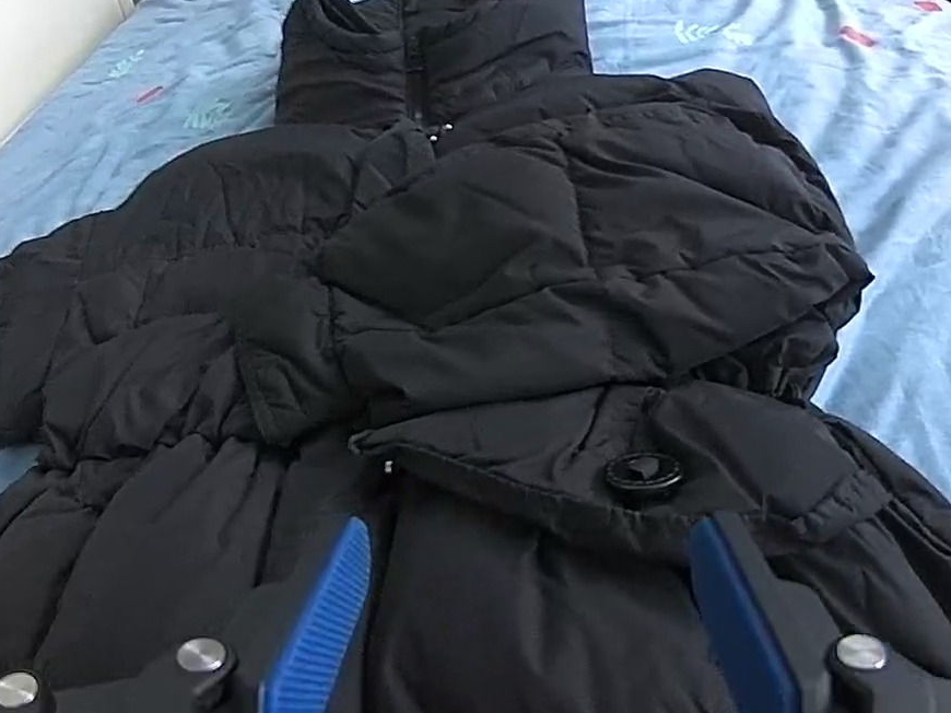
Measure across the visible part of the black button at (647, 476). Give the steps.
Real size ≈ 2.8 cm
Endpoints: (607, 485), (682, 470)
Size in the image = √((682 − 607)² + (485 − 470)²) = 76 px
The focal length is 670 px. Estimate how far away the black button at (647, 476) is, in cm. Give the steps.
Distance from the camera = focal length × real size / size in the image = 670 × 2.8 / 76 = 24.7 cm
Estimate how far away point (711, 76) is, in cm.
40.3
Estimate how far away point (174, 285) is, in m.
0.40
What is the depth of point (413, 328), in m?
0.31
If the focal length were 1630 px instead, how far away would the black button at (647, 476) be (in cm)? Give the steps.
Distance from the camera = focal length × real size / size in the image = 1630 × 2.8 / 76 = 60.1 cm
